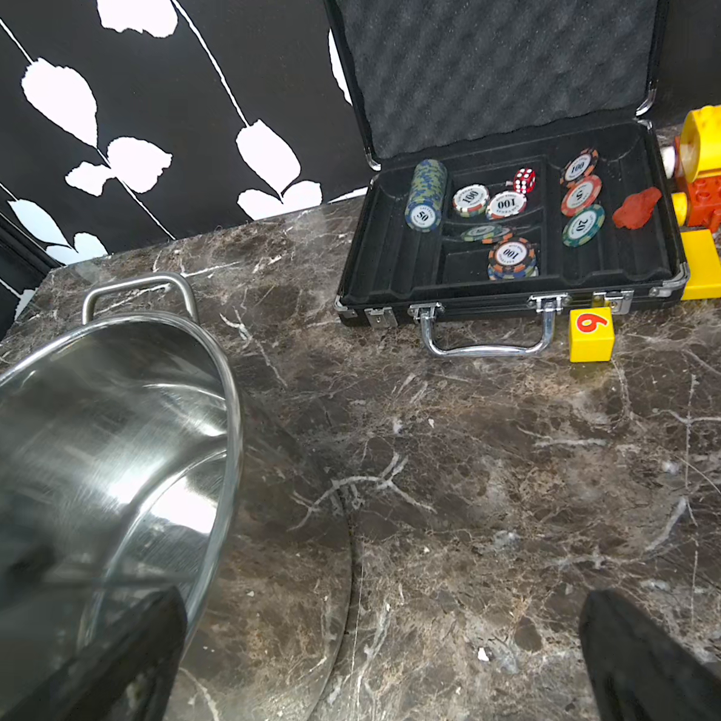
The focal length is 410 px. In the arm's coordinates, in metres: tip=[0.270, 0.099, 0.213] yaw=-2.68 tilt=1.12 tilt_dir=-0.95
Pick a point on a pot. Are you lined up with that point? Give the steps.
Pot: pixel (85, 440)
Going straight down, the gripper lands at: (486, 661)
Error right in the picture ≈ -0.265 m
Error up in the picture ≈ 0.127 m
Picture right, in the arm's axes = (cos(yaw), sin(yaw)) = (cos(-2.68), sin(-2.68)) = (-0.895, -0.445)
Picture up, in the arm's axes = (-sin(yaw), cos(yaw)) = (0.445, -0.895)
Move = error right * picture right + error up * picture up = -0.265 * (-0.895, -0.445) + 0.127 * (0.445, -0.895) = (0.294, 0.004) m
Target = tip + move = (0.270, 0.099) + (0.294, 0.004) = (0.564, 0.103) m
Distance to move = sqrt(0.294^2 + 0.004^2) = 0.294 m
Lined up (within 0.02 m)? 0.294 >= 0.02, so no
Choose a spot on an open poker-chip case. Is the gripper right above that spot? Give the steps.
Open poker-chip case: pixel (507, 239)
Going straight down, the gripper lands at: (486, 661)
Error right in the picture ≈ 0.069 m
Error up in the picture ≈ 0.296 m
Picture right, in the arm's axes = (cos(yaw), sin(yaw)) = (cos(-2.68), sin(-2.68)) = (-0.895, -0.445)
Picture up, in the arm's axes = (-sin(yaw), cos(yaw)) = (0.445, -0.895)
Move = error right * picture right + error up * picture up = 0.069 * (-0.895, -0.445) + 0.296 * (0.445, -0.895) = (0.070, -0.296) m
Target = tip + move = (0.270, 0.099) + (0.070, -0.296) = (0.340, -0.197) m
Distance to move = sqrt(0.070^2 + (-0.296)^2) = 0.304 m
Lined up (within 0.02 m)? 0.304 >= 0.02, so no
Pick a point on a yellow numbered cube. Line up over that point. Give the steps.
Yellow numbered cube: pixel (592, 333)
Going straight down, the gripper lands at: (486, 661)
Error right in the picture ≈ 0.107 m
Error up in the picture ≈ 0.181 m
Picture right, in the arm's axes = (cos(yaw), sin(yaw)) = (cos(-2.68), sin(-2.68)) = (-0.895, -0.445)
Picture up, in the arm's axes = (-sin(yaw), cos(yaw)) = (0.445, -0.895)
Move = error right * picture right + error up * picture up = 0.107 * (-0.895, -0.445) + 0.181 * (0.445, -0.895) = (-0.015, -0.210) m
Target = tip + move = (0.270, 0.099) + (-0.015, -0.210) = (0.255, -0.111) m
Distance to move = sqrt((-0.015)^2 + (-0.210)^2) = 0.211 m
Lined up before the move (within 0.02 m)? 0.211 >= 0.02, so no
